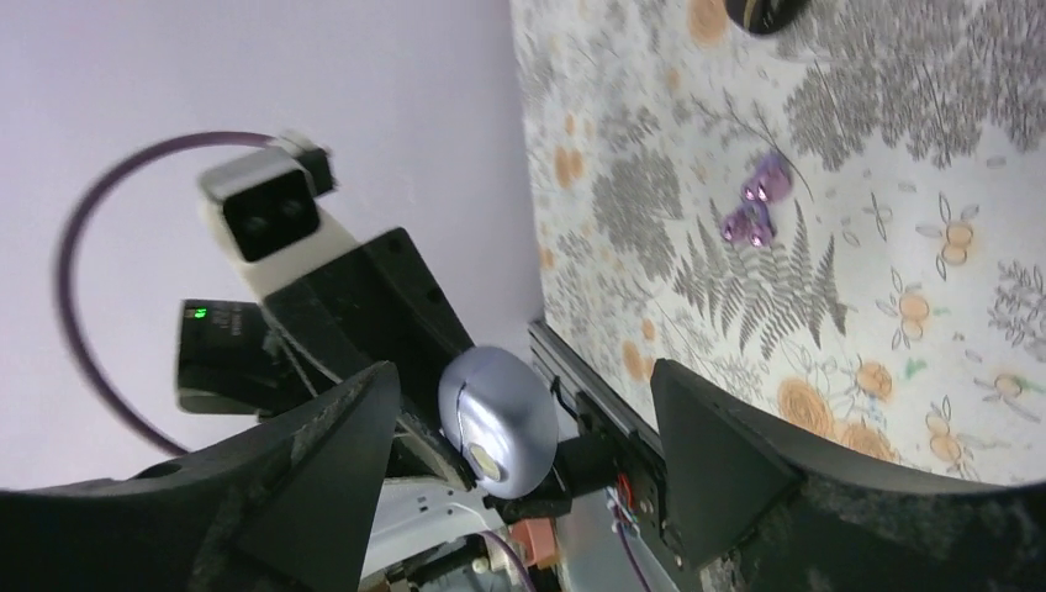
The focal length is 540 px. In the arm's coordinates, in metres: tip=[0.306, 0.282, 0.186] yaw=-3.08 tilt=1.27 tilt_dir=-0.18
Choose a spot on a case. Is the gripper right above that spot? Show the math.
Case: at (497, 422)
Going straight down, the gripper lands at: (994, 261)
Offset right in the image ≈ -0.007 m
Offset up in the image ≈ -0.028 m
Image right, in the arm's axes = (cos(yaw), sin(yaw)) = (cos(-3.08), sin(-3.08)) = (-0.998, -0.062)
Image up, in the arm's axes = (-sin(yaw), cos(yaw)) = (0.062, -0.998)
Move = offset right * image right + offset up * image up = -0.007 * (-0.998, -0.062) + (-0.028) * (0.062, -0.998) = (0.005, 0.028) m
New position = tip + move = (0.306, 0.282) + (0.005, 0.028) = (0.311, 0.310) m
Distance to move = sqrt(0.005^2 + 0.028^2) = 0.028 m
Lined up (within 0.02 m)? 0.028 >= 0.02, so no
